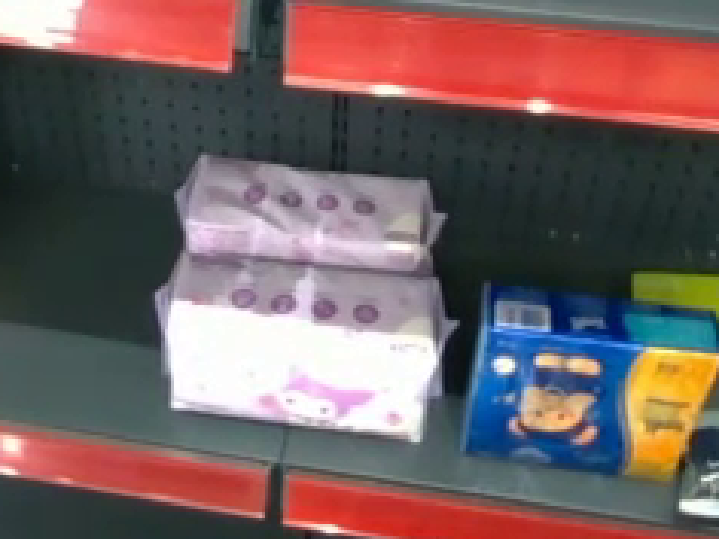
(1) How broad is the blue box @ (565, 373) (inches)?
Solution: ~6.4 in
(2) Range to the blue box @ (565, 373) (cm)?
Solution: ~69.1 cm
